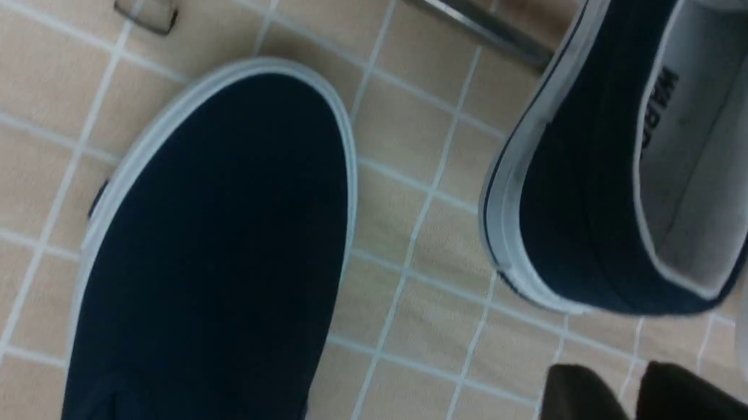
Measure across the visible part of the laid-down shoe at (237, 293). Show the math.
Real span ≈ 9.8 cm
Opposite edges: (80, 267), (331, 309)
Apparent span = √((331 − 80)² + (309 − 267)²) = 254 px
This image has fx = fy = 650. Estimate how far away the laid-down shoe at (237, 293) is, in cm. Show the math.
Distance from the camera = focal length × real span / apparent span = 650 × 9.8 / 254 = 25.1 cm
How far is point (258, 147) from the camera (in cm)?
25.1
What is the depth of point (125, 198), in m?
0.235
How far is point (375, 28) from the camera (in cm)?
29.7
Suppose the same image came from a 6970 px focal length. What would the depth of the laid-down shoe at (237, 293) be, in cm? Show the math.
Distance from the camera = focal length × real span / apparent span = 6970 × 9.8 / 254 = 268.9 cm
